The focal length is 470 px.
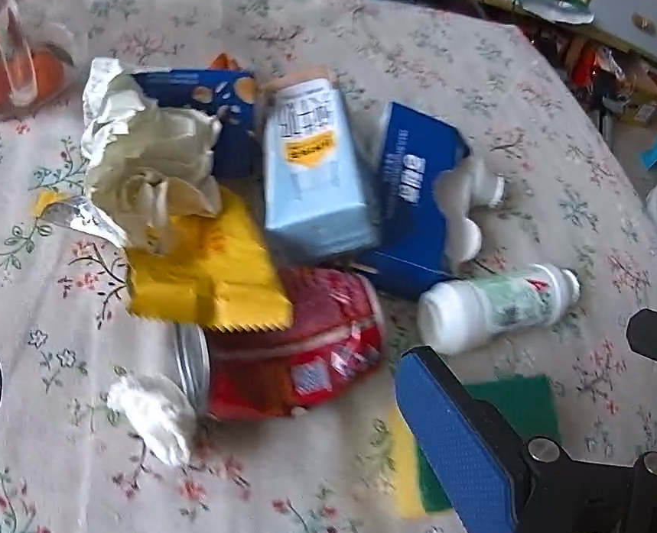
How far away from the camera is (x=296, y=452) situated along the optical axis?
19.9cm

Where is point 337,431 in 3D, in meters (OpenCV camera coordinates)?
(0.007, 0.076, 0.210)

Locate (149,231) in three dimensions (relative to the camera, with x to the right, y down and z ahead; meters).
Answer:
(-0.073, -0.014, 0.181)

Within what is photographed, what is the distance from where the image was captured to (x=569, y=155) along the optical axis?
0.39m

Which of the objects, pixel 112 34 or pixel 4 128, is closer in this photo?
pixel 4 128

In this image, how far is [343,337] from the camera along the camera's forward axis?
19.3 centimetres

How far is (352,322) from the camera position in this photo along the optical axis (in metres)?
0.19

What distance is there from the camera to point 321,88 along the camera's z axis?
0.26m

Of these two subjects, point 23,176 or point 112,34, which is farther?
point 112,34

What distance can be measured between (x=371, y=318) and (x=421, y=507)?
0.285 feet

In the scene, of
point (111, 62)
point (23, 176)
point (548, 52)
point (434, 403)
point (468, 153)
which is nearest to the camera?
point (434, 403)

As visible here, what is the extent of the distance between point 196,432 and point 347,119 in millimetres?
170

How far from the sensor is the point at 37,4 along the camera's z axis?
20.8 centimetres

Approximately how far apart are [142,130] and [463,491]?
179mm

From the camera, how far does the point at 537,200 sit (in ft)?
1.11

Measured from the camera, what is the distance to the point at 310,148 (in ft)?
0.75

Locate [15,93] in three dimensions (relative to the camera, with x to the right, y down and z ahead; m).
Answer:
(-0.164, -0.092, 0.198)

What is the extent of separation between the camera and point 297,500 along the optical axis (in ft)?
0.62

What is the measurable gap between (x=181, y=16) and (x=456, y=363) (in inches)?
13.11

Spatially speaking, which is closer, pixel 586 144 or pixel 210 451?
pixel 210 451

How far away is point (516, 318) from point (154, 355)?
18.4 cm

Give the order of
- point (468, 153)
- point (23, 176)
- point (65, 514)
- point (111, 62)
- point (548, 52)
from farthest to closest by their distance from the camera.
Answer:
1. point (548, 52)
2. point (468, 153)
3. point (23, 176)
4. point (111, 62)
5. point (65, 514)

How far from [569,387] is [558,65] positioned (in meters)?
0.99
